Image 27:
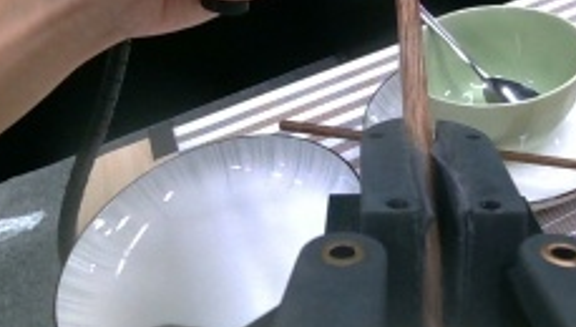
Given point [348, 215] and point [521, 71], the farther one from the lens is point [521, 71].
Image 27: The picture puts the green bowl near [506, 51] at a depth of 14.7 in.
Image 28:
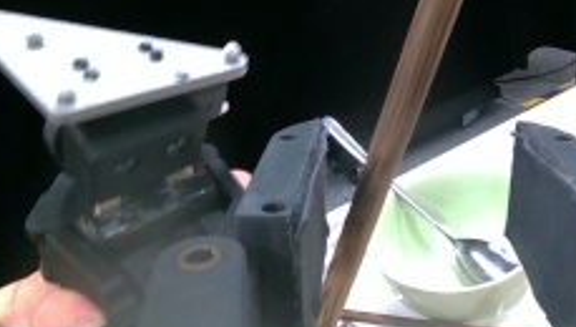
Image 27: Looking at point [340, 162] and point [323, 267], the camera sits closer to point [323, 267].
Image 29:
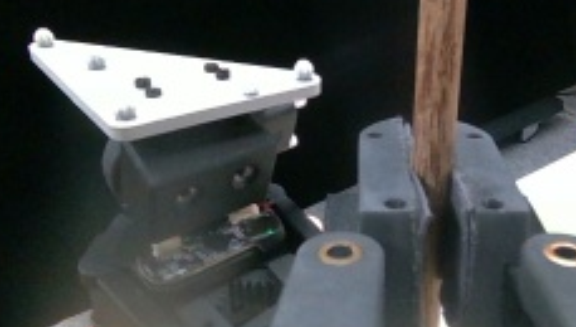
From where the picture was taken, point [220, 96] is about 6.1 in away.
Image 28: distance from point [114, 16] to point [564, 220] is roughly 46.7 in
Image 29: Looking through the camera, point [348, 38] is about 50.2 in away.
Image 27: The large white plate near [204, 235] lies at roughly 14.3 in from the camera.
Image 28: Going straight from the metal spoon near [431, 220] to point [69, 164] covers 10.8 in.
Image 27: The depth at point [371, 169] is 3.5 in.
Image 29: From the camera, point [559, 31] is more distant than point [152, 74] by 51.6 in.
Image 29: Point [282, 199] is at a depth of 7.9 in.
